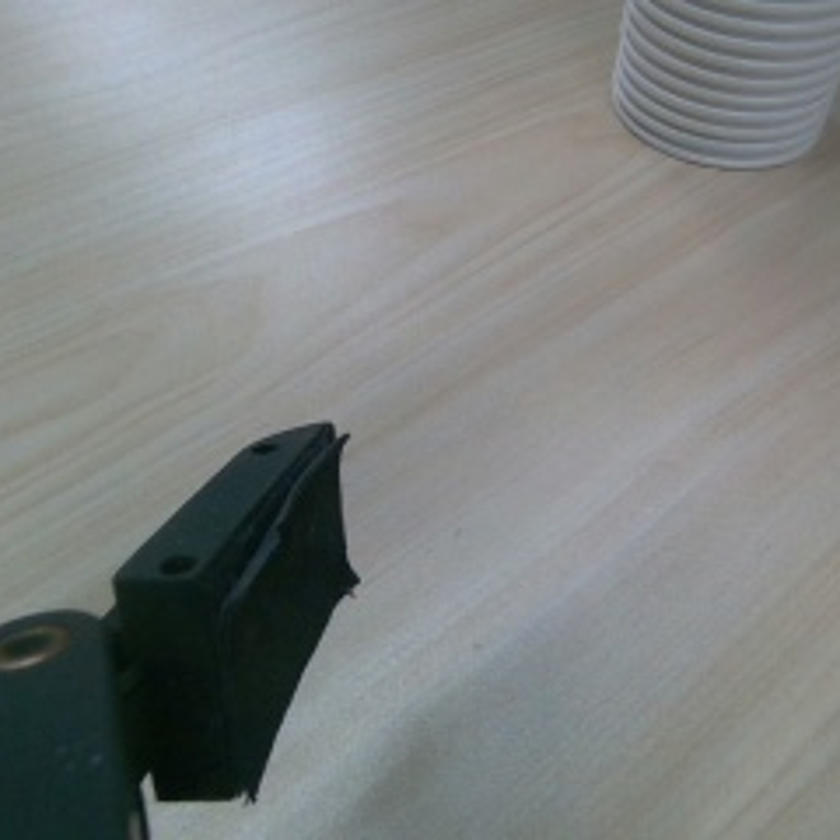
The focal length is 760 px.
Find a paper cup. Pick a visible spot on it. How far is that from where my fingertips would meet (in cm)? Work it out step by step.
Where the fingertips would meet: pixel (597, 470), depth ≈ 11.4 cm
Paper cup: pixel (729, 68), depth ≈ 21.8 cm
Ahead = object depth − fingertip depth = 21.8 − 11.4 = 10.4 cm
Right of the fingertips ≈ 4.7 cm
Down from the fingertips ≈ -10.9 cm
Distance = √(ahead² + right² + down²) = √(10.4² + 4.7² + (-10.9)²) = 15.8 cm
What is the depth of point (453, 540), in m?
0.161
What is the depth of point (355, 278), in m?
0.204
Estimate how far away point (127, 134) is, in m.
0.236
